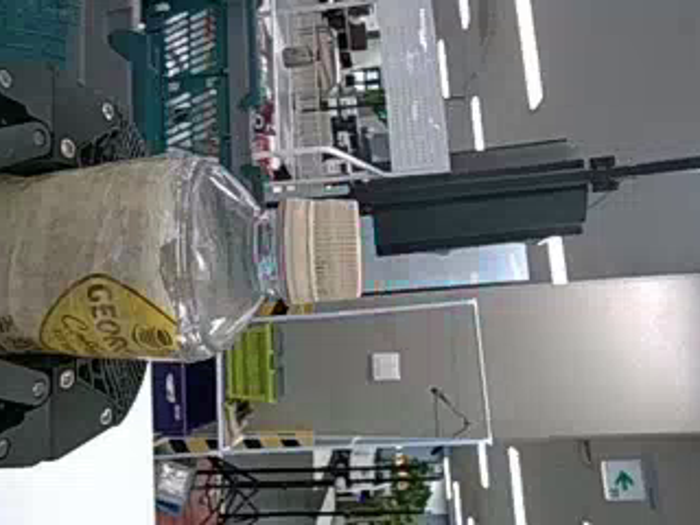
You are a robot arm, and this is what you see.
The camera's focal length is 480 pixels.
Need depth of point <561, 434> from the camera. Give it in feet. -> about 7.1 feet
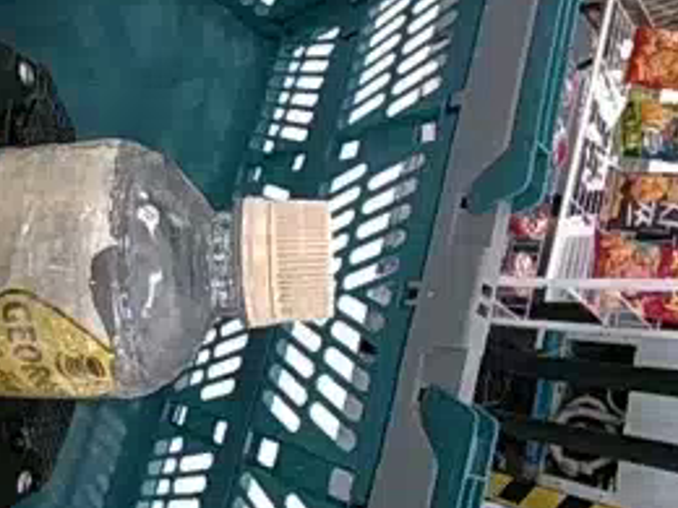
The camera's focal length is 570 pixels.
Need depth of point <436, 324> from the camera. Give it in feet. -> about 0.8 feet
